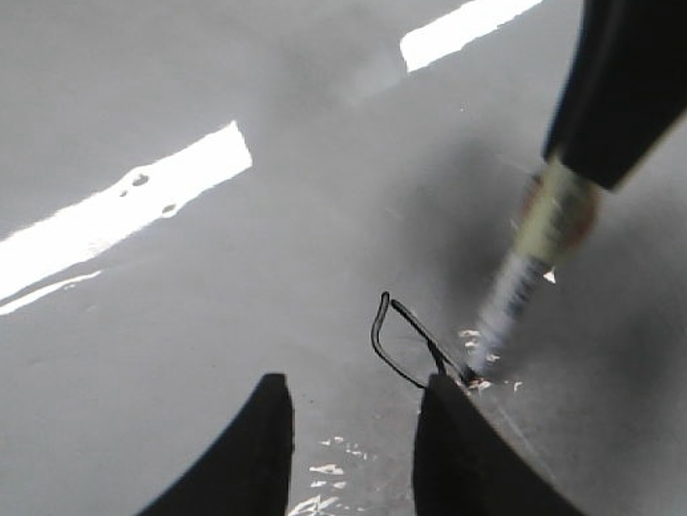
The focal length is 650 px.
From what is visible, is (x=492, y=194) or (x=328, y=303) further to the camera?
(x=492, y=194)

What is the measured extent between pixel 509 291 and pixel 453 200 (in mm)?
65

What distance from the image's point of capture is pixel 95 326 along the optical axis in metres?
0.222

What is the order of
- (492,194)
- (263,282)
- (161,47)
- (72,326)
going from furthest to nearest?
1. (492,194)
2. (161,47)
3. (263,282)
4. (72,326)

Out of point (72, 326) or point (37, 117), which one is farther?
point (37, 117)

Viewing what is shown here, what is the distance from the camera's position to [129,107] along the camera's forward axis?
26.8cm

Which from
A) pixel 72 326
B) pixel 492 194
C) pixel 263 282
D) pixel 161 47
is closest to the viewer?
pixel 72 326

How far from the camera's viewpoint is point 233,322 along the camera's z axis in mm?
239

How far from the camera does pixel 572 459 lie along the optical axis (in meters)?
0.261

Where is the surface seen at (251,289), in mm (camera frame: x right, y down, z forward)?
(-35, 12, 248)

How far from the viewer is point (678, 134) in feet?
1.279

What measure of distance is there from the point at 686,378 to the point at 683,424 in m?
0.024

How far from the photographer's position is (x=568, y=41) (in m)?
0.397

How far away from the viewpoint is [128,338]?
0.224 metres

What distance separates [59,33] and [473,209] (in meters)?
0.195

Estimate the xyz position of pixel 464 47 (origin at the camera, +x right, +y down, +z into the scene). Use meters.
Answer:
(0.067, -0.117, 0.361)

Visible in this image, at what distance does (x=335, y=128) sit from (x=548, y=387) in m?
0.146

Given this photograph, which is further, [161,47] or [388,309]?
[161,47]

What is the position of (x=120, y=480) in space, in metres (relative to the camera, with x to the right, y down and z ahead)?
(-0.068, 0.067, 0.204)

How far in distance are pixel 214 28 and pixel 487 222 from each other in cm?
15.6

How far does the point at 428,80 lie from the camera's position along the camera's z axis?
338mm

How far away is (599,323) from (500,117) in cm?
11.8

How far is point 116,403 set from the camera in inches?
8.41
